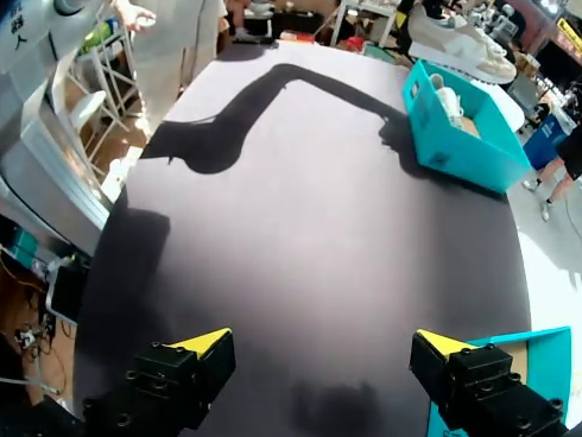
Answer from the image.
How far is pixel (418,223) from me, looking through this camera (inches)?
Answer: roughly 17.9 inches
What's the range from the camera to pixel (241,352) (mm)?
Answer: roughly 324 millimeters
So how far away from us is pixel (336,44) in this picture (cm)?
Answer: roughly 221.3 centimeters
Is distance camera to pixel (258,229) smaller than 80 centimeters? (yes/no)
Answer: yes
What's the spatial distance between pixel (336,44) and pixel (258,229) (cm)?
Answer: roughly 267.3 centimeters
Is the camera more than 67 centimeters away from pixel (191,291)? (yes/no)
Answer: no
